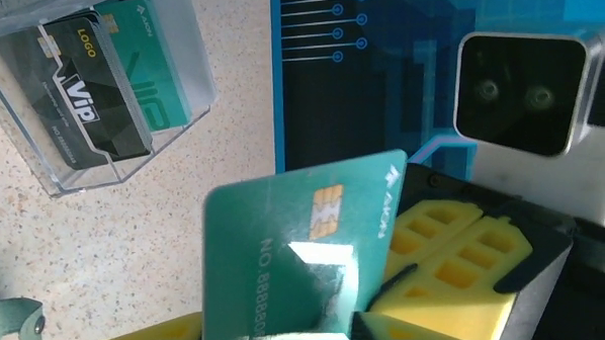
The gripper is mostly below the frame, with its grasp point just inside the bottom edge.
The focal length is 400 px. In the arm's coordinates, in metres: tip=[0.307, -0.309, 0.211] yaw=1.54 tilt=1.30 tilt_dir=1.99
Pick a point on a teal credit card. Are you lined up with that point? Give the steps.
Teal credit card: at (303, 248)
Spot straight below the gripper: (286, 331)
Offset right in the image ≈ -0.011 m (measured in the arm's xy plane; from this camera angle, the point appears right of the landing spot)
Offset up in the image ≈ 0.022 m
Image right, in the arm's axes = (cos(yaw), sin(yaw)) = (cos(1.54), sin(1.54)) = (0.031, 1.000)
Image up, in the arm's axes = (-sin(yaw), cos(yaw)) = (-1.000, 0.031)
Move = offset right × image right + offset up × image up = -0.011 × (0.031, 1.000) + 0.022 × (-1.000, 0.031) = (-0.022, -0.010) m
New position = tip + move = (0.307, -0.309) + (-0.022, -0.010) = (0.285, -0.319) m
Distance to move = √((-0.022)² + (-0.010)²) = 0.024 m
Lined up (within 0.02 m)? 0.024 ≥ 0.02, so no
